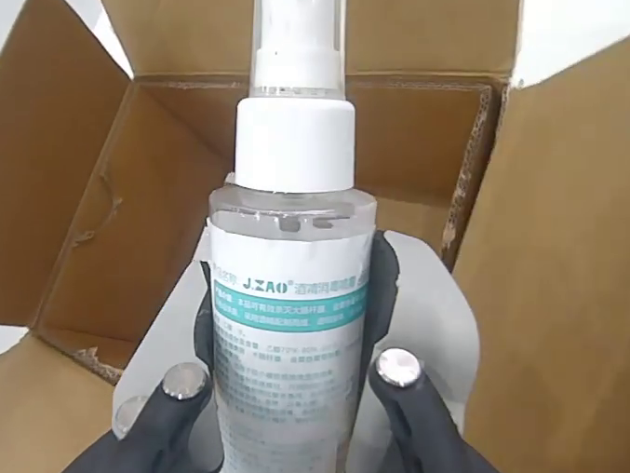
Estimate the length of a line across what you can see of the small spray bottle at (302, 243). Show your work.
Physical size ≈ 3.6 cm
Edge pixels: (211, 243), (370, 243)
Apparent size = 370 - 211 = 159 px
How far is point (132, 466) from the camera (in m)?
0.072
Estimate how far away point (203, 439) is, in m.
0.084
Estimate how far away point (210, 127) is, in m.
0.411
